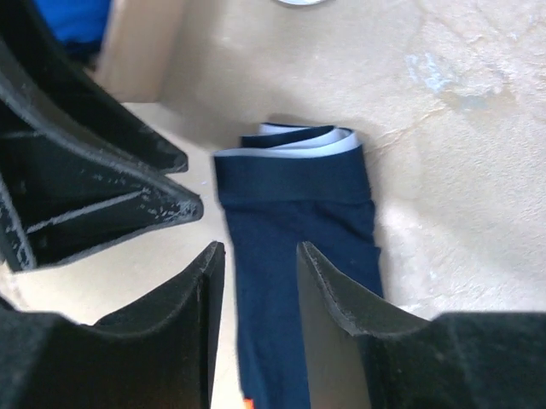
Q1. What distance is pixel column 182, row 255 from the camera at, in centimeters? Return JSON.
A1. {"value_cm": 27.5}

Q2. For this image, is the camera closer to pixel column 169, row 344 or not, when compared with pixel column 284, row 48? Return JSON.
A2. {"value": true}

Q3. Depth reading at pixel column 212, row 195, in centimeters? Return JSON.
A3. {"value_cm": 25.3}

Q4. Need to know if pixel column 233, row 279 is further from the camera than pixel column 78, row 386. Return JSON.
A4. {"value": true}

